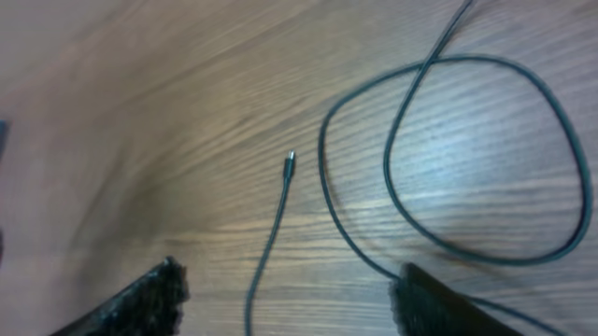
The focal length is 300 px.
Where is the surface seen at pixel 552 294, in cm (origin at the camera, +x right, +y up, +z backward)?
(18.6, -9.3, -21.8)

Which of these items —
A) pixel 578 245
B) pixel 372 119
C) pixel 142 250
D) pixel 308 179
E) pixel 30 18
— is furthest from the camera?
pixel 30 18

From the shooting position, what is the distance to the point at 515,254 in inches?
9.04

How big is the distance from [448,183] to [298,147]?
146 mm

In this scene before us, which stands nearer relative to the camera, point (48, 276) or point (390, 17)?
point (390, 17)

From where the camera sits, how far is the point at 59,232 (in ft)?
1.644

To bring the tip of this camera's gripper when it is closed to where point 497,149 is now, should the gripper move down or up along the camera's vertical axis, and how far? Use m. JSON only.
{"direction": "up", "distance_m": 0.048}

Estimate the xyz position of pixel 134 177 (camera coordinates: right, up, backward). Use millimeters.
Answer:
(-231, -16, -430)

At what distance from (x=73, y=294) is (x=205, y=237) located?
0.287 metres

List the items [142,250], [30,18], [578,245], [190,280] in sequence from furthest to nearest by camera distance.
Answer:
1. [30,18]
2. [142,250]
3. [190,280]
4. [578,245]

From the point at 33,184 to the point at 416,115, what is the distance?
0.661 m

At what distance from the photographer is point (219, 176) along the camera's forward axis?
0.362 meters

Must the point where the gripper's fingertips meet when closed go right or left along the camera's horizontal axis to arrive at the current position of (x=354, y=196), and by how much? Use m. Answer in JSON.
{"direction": "right", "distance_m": 0.055}

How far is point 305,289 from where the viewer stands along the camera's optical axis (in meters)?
0.302

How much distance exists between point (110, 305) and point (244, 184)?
0.925 feet

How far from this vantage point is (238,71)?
36.4 cm

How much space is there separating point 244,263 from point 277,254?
44 millimetres

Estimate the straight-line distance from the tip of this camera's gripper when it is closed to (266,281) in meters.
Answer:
0.245

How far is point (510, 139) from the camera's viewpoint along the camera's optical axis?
0.237 metres

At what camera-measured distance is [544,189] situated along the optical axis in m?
0.225

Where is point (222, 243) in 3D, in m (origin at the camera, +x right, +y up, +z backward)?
(-0.085, -0.089, -0.351)

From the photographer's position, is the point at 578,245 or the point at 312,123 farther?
the point at 312,123

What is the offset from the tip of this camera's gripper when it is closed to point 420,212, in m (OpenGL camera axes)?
(0.108, -0.005, -0.166)

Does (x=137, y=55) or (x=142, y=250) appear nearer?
(x=142, y=250)

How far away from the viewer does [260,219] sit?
1.087 ft

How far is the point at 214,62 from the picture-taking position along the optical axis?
0.382 m

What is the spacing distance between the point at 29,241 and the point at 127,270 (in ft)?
0.899
